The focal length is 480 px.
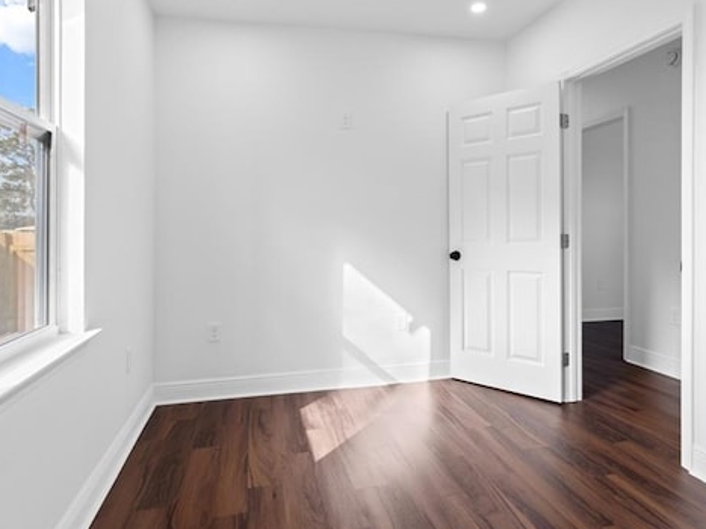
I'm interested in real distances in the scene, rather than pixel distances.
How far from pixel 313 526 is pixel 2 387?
1.16 metres

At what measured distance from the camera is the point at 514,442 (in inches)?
99.0

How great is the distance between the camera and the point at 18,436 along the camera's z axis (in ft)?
4.41

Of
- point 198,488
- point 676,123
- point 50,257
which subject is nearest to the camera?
point 50,257

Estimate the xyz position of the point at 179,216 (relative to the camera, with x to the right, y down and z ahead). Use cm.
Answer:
(-116, -32, 326)

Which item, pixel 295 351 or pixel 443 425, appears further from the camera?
pixel 295 351

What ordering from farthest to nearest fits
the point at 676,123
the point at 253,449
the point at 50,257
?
the point at 676,123 > the point at 253,449 > the point at 50,257

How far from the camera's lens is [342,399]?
327cm

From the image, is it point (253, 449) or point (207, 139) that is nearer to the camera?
point (253, 449)

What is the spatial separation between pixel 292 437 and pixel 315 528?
0.86 metres

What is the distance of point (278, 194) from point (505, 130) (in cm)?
165

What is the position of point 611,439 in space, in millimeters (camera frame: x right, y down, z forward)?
(1387, 935, 2527)

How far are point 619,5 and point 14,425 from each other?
3.28 metres

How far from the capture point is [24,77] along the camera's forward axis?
1.66 m

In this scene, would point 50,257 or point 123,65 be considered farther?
point 123,65

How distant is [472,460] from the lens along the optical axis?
7.62ft

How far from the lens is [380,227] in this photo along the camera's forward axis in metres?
3.55

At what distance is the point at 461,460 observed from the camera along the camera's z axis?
2.33 meters

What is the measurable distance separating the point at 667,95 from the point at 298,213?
303cm

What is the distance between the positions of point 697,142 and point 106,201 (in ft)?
8.72

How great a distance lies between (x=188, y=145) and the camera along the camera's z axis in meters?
3.27

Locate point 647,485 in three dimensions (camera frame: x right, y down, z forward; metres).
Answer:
(1.28, 0.96, 2.05)

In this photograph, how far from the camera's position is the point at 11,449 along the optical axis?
4.27 ft
